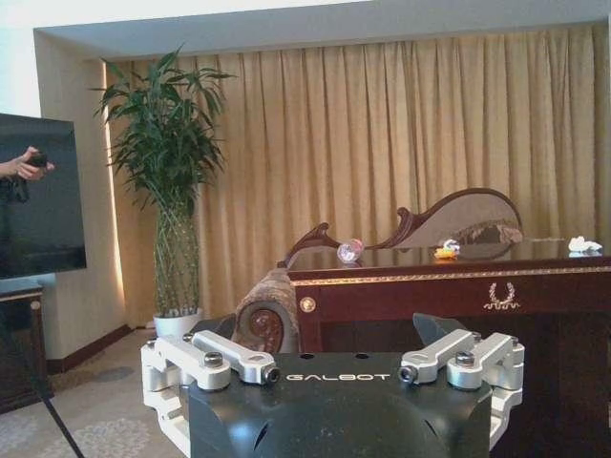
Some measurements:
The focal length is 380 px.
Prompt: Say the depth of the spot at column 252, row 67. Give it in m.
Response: That's 3.148 m.

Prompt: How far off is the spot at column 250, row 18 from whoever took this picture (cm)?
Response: I'd say 246.5 cm.

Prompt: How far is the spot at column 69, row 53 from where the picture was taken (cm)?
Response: 273.5 cm, roughly.

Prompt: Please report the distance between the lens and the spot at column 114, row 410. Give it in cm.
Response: That's 197.2 cm.

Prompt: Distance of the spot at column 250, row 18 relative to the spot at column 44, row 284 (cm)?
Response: I'd say 223.8 cm.

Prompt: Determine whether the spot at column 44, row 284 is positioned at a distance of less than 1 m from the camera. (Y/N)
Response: N.

